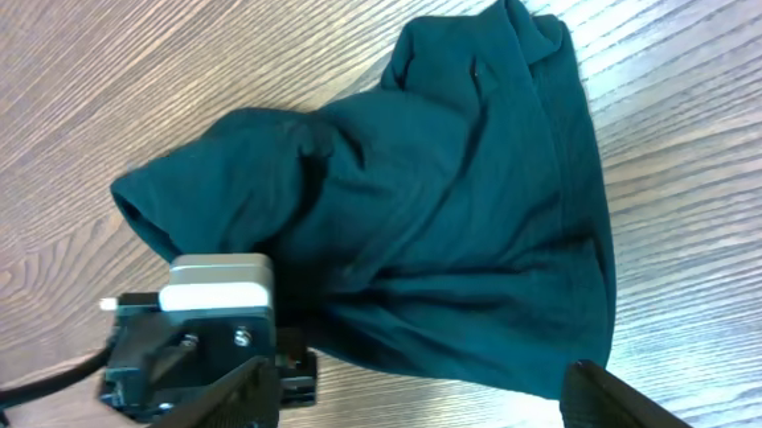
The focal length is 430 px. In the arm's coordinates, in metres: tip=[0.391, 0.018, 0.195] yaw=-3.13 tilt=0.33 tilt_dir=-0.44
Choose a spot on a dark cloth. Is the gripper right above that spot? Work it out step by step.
Dark cloth: pixel (416, 194)
Where the gripper would land: (513, 197)
Offset right in the picture ≈ -0.062 m
Offset up in the picture ≈ 0.000 m
Picture right, in the arm's axes = (cos(yaw), sin(yaw)) = (cos(-3.13), sin(-3.13)) = (-1.000, -0.012)
Picture up, in the arm's axes = (-sin(yaw), cos(yaw)) = (0.012, -1.000)
Move = offset right × picture right + offset up × picture up = -0.062 × (-1.000, -0.012) + 0.000 × (0.012, -1.000) = (0.062, 0.001) m
Goal = tip + move = (0.391, 0.018) + (0.062, 0.001) = (0.453, 0.019) m
Length of the move = √(0.062² + 0.001²) = 0.062 m
Lined up (within 0.02 m)? 0.062 ≥ 0.02, so no
